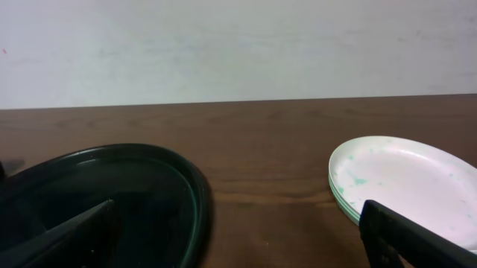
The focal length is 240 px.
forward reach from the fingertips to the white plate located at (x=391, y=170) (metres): 0.210
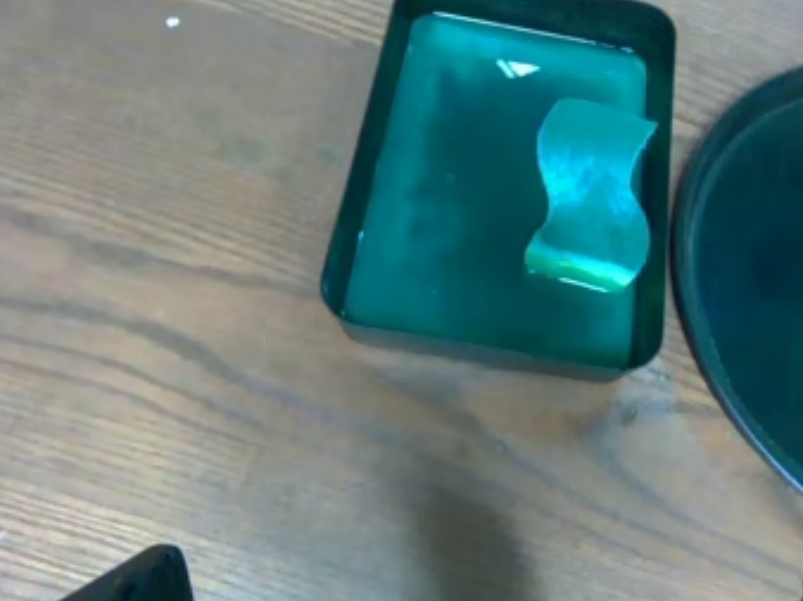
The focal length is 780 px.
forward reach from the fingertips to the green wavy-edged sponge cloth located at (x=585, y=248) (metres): 0.348
